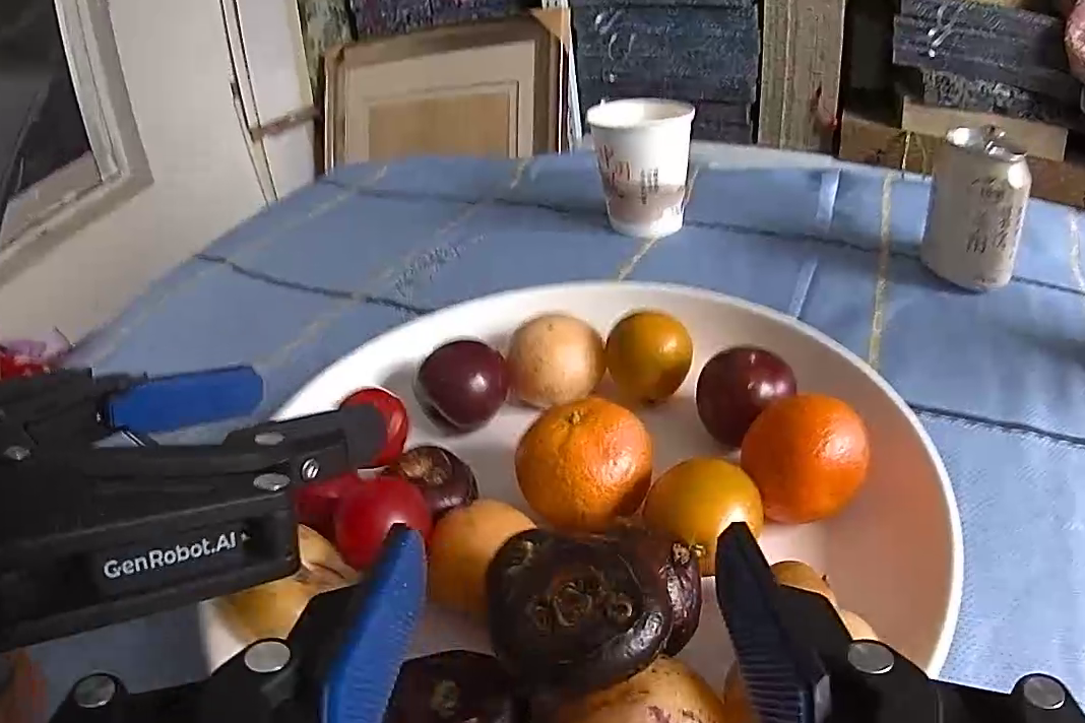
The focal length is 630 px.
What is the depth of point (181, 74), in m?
1.067
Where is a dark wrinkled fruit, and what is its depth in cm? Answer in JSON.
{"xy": [582, 612], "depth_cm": 13.4}
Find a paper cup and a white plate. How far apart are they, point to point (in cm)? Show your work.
Paper cup: at (641, 166), depth ≈ 39.2 cm
White plate: at (926, 519), depth ≈ 17.4 cm
Gap across the image ≈ 19.6 cm
Depth gap = 39.2 - 17.4 = 21.8 cm
Total distance = √(gap across the image² + depth gap²) = √(19.6² + 21.8²) = 29.3 cm
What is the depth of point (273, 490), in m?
0.110
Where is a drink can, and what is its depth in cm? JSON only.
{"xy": [973, 219], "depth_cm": 30.7}
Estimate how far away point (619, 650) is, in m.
0.129
